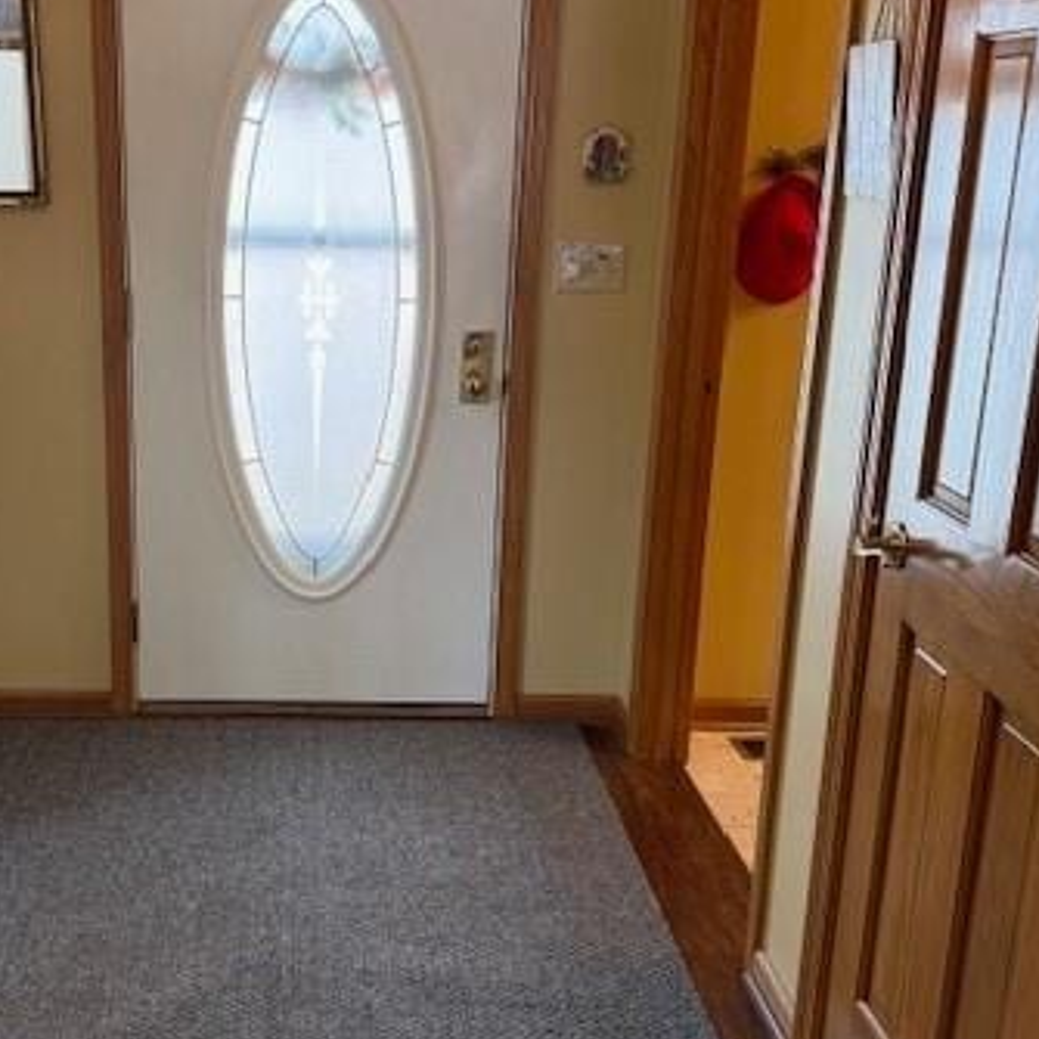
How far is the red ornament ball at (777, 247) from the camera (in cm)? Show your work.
Edges: (784, 172), (770, 307)
True size ≈ 33.1 cm
Apparent size = √((784 − 770)² + (307 − 172)²) = 136 px
Focal length ≈ 1310 px
Depth = focal length × true size / apparent size = 1310 × 33.1 / 136 = 318.8 cm
